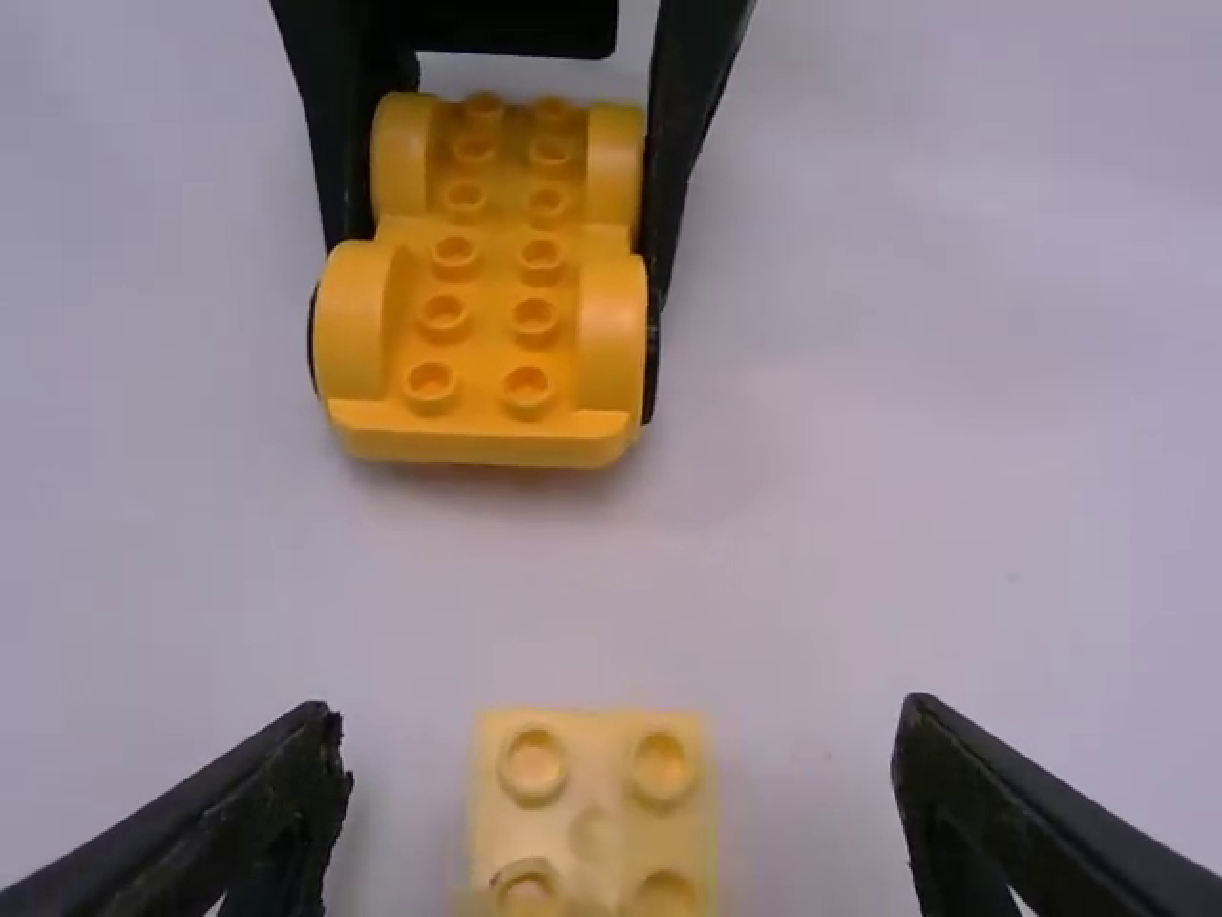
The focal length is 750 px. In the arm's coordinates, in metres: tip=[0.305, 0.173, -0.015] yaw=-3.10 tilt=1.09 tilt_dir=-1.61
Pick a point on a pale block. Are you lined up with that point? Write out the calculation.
Pale block: pixel (594, 812)
Where the gripper would land if lowered straight down: (613, 752)
Offset right in the image ≈ -0.002 m
Offset up in the image ≈ -0.008 m
Image right, in the arm's axes = (cos(yaw), sin(yaw)) = (cos(-3.10), sin(-3.10)) = (-0.999, -0.042)
Image up, in the arm's axes = (-sin(yaw), cos(yaw)) = (0.042, -0.999)
Move = offset right · image right + offset up · image up = -0.002 · (-0.999, -0.042) + (-0.008) · (0.042, -0.999) = (0.002, 0.008) m
Goal = tip + move = (0.305, 0.173) + (0.002, 0.008) = (0.307, 0.181) m
Distance to move = √(0.002² + 0.008²) = 0.008 m
Lined up (within 0.02 m)? 0.008 < 0.02, so yes
